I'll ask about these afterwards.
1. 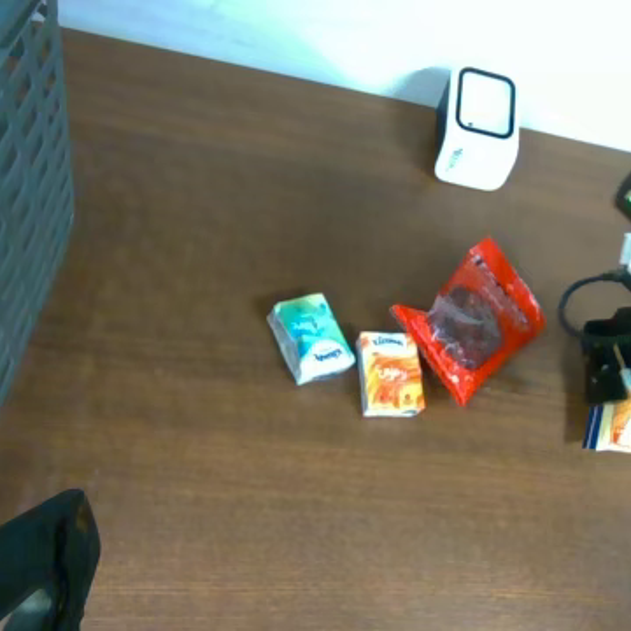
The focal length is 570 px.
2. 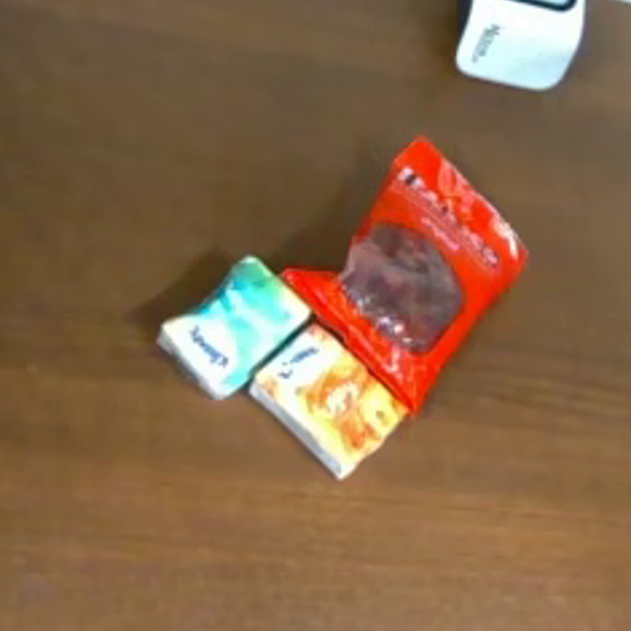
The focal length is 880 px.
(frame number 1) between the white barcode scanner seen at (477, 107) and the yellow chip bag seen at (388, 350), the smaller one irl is the yellow chip bag.
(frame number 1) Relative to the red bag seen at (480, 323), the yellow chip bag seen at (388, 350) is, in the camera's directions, 3.6 inches to the left, 0.9 inches down and 1.7 inches back.
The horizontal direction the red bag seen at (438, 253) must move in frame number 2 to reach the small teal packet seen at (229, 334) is left.
